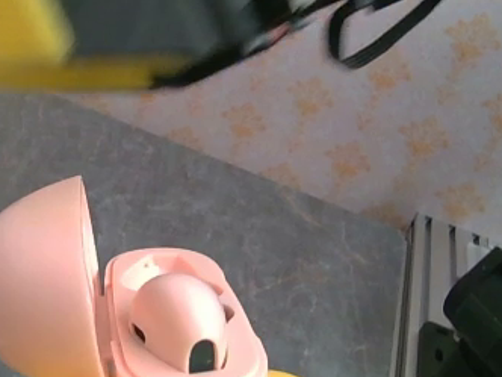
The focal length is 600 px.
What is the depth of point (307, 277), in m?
0.59
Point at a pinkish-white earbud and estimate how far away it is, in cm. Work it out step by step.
Location: (177, 311)
Opposite edges: (130, 323), (226, 323)
Apparent span = 226 - 130 = 96 px
Actual span ≈ 1.2 cm
Distance = focal length * actual span / apparent span = 600 * 1.2 / 96 = 7.5 cm
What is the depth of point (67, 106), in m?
0.78
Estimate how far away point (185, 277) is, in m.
0.08
